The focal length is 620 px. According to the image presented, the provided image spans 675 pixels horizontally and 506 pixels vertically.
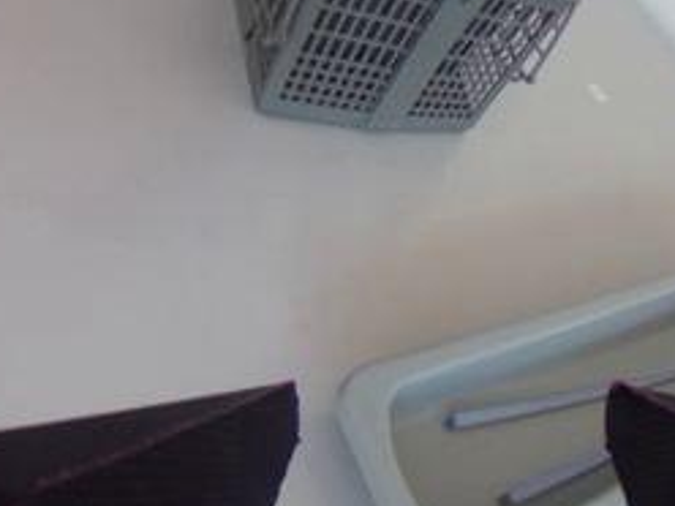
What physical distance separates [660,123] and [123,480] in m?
0.58

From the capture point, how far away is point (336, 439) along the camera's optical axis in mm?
242

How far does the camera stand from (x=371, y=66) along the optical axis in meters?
0.30

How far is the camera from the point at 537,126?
425 millimetres

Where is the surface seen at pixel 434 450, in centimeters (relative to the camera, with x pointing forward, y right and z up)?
(25.3, 3.9, -8.4)

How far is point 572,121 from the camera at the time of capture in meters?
0.45

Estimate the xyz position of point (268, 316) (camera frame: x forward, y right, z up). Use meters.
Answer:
(0.263, -0.030, -0.027)

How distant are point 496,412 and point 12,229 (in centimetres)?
22.8

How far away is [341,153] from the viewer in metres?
0.33

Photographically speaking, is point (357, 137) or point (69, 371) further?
point (357, 137)

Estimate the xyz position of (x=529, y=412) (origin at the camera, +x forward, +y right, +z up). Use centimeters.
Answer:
(27.7, 8.9, -7.7)

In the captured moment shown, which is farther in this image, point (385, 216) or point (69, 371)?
point (385, 216)

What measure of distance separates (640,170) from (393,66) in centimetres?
26.2

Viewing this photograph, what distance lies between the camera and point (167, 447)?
0.234 ft

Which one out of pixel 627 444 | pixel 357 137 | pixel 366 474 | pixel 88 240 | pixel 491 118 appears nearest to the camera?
pixel 627 444

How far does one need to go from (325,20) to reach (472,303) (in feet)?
0.52

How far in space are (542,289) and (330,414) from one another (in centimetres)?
15.3

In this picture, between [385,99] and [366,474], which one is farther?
[385,99]

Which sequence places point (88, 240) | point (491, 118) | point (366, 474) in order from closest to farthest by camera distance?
1. point (366, 474)
2. point (88, 240)
3. point (491, 118)

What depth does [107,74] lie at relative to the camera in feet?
0.99

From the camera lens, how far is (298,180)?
1.024ft

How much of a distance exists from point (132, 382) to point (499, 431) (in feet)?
0.53

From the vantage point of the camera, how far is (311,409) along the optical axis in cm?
24.6
